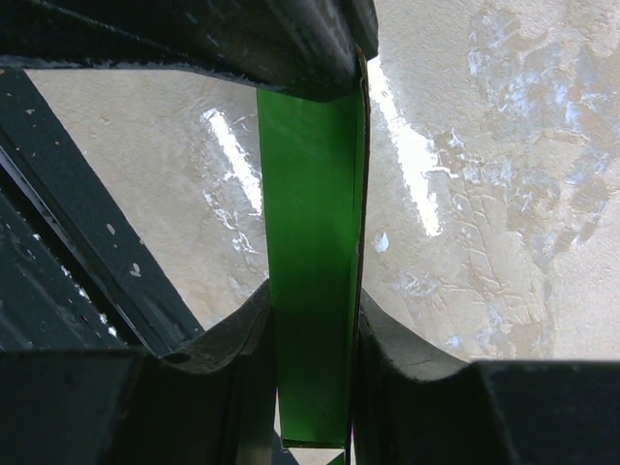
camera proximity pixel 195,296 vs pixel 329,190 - Pixel 329,190
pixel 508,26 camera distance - 15.8 centimeters
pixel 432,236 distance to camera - 19.3 centimeters
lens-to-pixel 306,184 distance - 9.4 centimeters
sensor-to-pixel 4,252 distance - 18.5 centimeters
